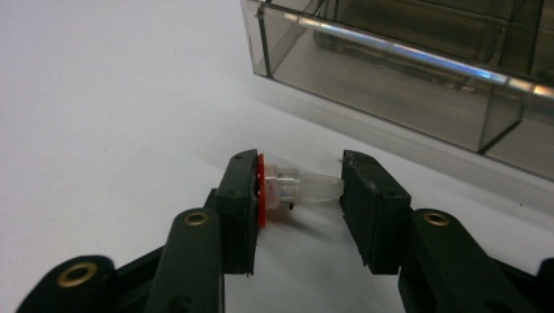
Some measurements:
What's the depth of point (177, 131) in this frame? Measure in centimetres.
13.4
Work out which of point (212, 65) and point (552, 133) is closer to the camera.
point (552, 133)
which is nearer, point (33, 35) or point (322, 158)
point (322, 158)
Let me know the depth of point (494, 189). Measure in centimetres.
11.3
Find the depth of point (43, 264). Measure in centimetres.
10.3
